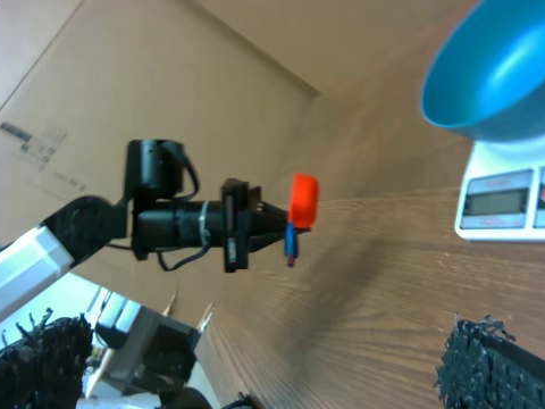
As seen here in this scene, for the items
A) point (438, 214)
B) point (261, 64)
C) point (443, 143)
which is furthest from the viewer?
point (261, 64)

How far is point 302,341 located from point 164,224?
277 millimetres

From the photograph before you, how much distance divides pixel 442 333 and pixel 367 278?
0.142 m

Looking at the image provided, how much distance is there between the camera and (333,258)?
580mm

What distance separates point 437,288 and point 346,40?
63.4 cm

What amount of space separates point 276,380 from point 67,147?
0.689 metres

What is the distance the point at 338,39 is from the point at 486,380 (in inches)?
33.94

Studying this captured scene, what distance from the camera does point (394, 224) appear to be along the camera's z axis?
0.488 meters

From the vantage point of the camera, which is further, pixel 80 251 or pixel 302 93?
pixel 302 93

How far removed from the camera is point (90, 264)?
859 mm

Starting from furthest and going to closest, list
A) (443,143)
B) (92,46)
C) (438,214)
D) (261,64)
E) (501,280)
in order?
(261,64), (92,46), (443,143), (438,214), (501,280)

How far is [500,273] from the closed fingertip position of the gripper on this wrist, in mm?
310

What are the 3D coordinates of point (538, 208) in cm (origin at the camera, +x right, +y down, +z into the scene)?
(22.2, 0.3, 30.5)

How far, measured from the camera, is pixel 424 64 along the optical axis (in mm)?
623

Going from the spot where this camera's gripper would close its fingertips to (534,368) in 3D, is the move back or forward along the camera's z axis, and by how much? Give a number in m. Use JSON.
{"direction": "back", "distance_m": 0.027}

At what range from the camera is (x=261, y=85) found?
103.4cm

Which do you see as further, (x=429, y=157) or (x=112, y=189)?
(x=112, y=189)

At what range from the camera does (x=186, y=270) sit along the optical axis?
37.26 inches

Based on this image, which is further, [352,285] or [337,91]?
[337,91]

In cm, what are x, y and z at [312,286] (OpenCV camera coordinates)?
(6.5, 13.2, 59.2)

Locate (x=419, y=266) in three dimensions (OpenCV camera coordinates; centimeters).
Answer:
(16.5, 7.0, 41.4)

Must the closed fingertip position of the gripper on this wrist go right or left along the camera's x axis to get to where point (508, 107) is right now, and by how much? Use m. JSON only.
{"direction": "right", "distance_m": 0.175}

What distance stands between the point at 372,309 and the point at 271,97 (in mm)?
748

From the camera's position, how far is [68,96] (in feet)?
2.794

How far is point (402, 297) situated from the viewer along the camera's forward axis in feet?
1.361

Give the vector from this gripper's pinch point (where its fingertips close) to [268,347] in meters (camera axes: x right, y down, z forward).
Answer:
(-0.006, 0.206, 0.528)

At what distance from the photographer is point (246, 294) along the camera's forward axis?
0.817 m
